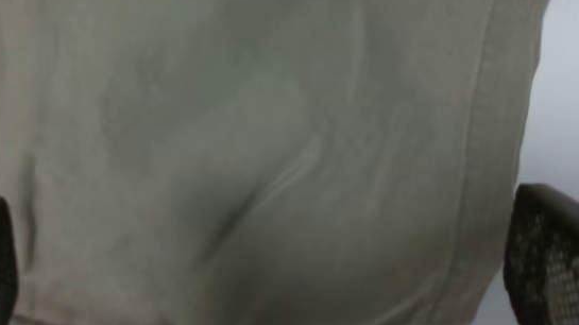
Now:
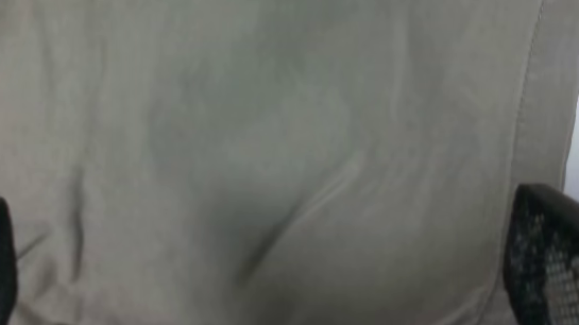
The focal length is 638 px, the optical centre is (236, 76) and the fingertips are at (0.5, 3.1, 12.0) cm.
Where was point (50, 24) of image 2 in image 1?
out of view
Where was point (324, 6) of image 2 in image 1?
out of view
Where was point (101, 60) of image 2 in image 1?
[52, 45]
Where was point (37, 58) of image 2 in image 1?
out of view
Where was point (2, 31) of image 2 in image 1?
out of view
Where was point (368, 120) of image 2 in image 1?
[324, 109]
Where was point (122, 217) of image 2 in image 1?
[76, 206]
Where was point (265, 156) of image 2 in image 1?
[220, 144]
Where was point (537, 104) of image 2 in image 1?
[491, 93]
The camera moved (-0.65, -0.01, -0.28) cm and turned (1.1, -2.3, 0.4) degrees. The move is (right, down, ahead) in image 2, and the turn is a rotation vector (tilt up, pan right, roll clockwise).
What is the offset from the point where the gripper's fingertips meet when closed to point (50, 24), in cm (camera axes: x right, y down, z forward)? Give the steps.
Match in image 1: out of view, so can't triangulate
Depth by eye ≈ 21.4 cm
Right of the camera = (x − centre x) × depth / focal length = (50 − 236) × 21.4 / 638 = -6.2 cm
Down from the camera = (y − centre y) × depth / focal length = (24 − 76) × 21.4 / 638 = -1.7 cm
Offset = (right, down, depth) − fingertips = (-6.2, -1.7, 21.4) − (0.5, 3.1, 12.0) = (-6.7, -4.8, 9.4) cm
Would the fingertips close on that exact spot? no
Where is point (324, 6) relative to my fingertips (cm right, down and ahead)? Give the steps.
Match in image 1: out of view, so can't triangulate
Depth by eye ≈ 22.0 cm
Right of the camera = (x − centre x) × depth / focal length = (324 − 236) × 22.0 / 638 = 3.0 cm
Down from the camera = (y − centre y) × depth / focal length = (6 − 76) × 22.0 / 638 = -2.4 cm
Offset = (right, down, depth) − fingertips = (3.0, -2.4, 22.0) − (0.5, 3.1, 12.0) = (2.5, -5.5, 10.0) cm
Would the fingertips close on that exact spot? no
